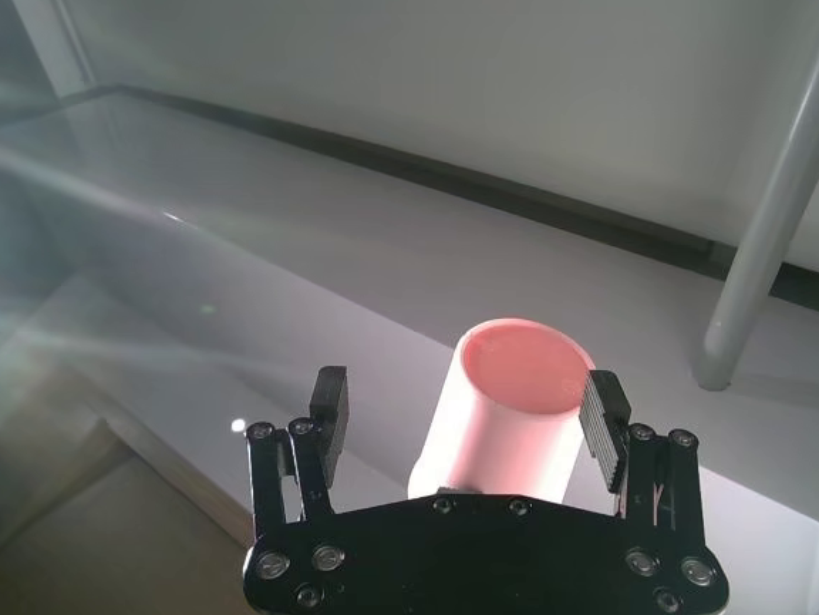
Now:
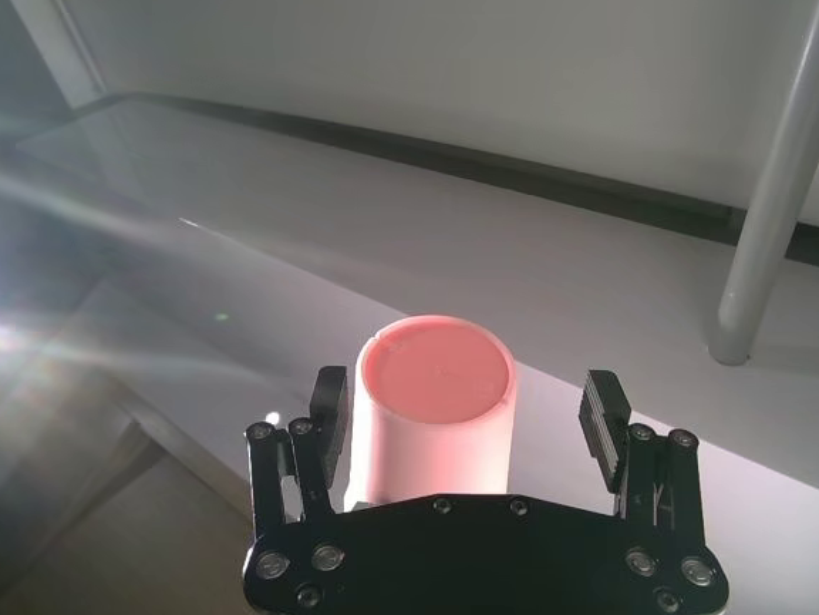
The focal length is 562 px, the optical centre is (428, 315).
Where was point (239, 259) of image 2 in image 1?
[231, 261]
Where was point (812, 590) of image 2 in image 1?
[780, 608]
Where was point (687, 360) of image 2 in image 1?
[673, 384]
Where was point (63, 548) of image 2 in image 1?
[18, 549]
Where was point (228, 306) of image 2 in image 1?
[212, 307]
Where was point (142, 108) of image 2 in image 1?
[133, 103]
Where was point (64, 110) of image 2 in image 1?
[51, 98]
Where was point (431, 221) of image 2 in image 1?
[427, 235]
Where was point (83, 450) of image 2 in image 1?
[45, 447]
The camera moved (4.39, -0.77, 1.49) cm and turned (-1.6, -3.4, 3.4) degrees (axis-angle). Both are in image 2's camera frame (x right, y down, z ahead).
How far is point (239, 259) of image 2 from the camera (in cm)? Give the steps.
In image 1: (231, 261)
Lens distortion: small
With the camera's turn undone = (231, 261) rotated by (1.6, 3.4, -3.4) degrees = (264, 257)
Shift in x = 264 - 239 = 25 px
Pixels from centre = 264 - 428 = -164 px
Depth = (focal length * move right - pixels from centre * move ahead) / shift = (562 * 4.39 - (-164) * 1.49) / 25 = (2467.18 - (-244.36)) / 25 = 2711.54 / 25 = 108.5 cm
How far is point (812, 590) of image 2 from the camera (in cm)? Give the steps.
In image 1: (780, 608)
Lens distortion: small
With the camera's turn undone = (780, 608) rotated by (1.6, 3.4, -3.4) degrees = (840, 577)
Shift in x = 840 - 812 = 28 px
Pixels from centre = 840 - 428 = 412 px
Depth = (focal length * move right - pixels from centre * move ahead) / shift = (562 * 4.39 - 412 * 1.49) / 28 = (2467.18 - 613.88) / 28 = 1853.3 / 28 = 66.2 cm
